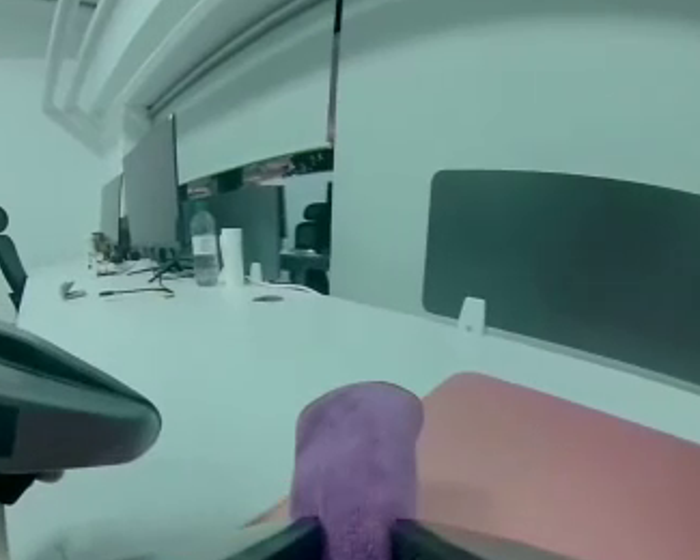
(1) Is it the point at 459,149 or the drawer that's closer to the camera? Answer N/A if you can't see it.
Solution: N/A
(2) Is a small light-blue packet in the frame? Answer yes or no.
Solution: no
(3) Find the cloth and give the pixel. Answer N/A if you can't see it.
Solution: 358,483
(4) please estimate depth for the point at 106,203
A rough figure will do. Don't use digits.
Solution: one hundred sixty-three centimetres
